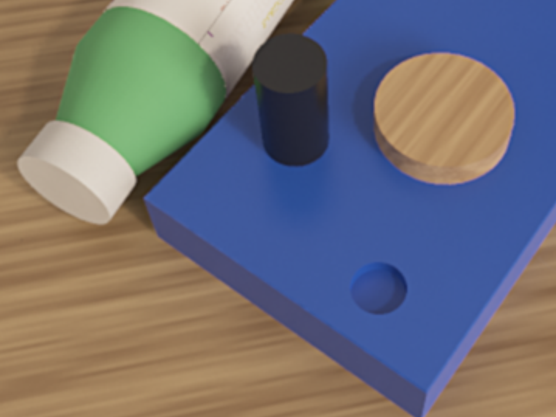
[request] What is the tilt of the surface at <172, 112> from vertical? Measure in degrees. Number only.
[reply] 24
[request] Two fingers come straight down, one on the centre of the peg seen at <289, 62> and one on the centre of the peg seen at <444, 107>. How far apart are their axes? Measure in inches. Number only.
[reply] 1.7
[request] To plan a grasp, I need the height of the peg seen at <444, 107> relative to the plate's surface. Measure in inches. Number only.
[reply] 0.4
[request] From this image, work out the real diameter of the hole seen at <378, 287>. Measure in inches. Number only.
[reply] 0.6
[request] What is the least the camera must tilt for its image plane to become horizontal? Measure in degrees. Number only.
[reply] 30
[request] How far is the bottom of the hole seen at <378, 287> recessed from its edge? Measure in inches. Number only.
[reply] 0.2
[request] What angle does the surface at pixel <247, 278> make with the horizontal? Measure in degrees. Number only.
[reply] 89
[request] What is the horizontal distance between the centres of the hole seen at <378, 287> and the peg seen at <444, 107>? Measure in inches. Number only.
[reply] 2.2
